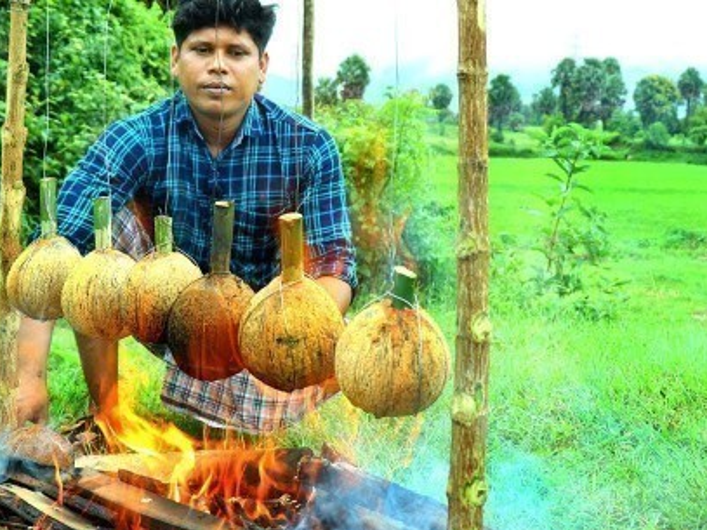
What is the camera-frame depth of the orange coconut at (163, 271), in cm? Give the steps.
Edges: (165, 215), (145, 344)
Actual size parallel to the image plane: about 29.3 cm
Apparent size = sqrt((165 - 145)^2 + (344 - 215)^2) = 131 px
Focal length: about 1090 px
Depth = focal length * actual size / apparent size = 1090 * 29.3 / 131 = 243.8 cm
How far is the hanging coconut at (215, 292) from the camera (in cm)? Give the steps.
Edges: (225, 200), (200, 380)
Actual size parallel to the image plane: about 39.5 cm
Apparent size = sqrt((225 - 200)^2 + (380 - 200)^2) = 182 px
Depth = focal length * actual size / apparent size = 1090 * 39.5 / 182 = 236.6 cm
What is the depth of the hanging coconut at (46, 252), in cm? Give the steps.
Edges: (56, 179), (14, 309)
Actual size parallel to the image plane: about 34.4 cm
Apparent size = sqrt((56 - 14)^2 + (309 - 179)^2) = 137 px
Depth = focal length * actual size / apparent size = 1090 * 34.4 / 137 = 273.7 cm
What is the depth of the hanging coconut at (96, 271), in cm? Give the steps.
Edges: (106, 197), (92, 337)
Actual size parallel to the image plane: about 32.7 cm
Apparent size = sqrt((106 - 92)^2 + (337 - 197)^2) = 141 px
Depth = focal length * actual size / apparent size = 1090 * 32.7 / 141 = 252.8 cm
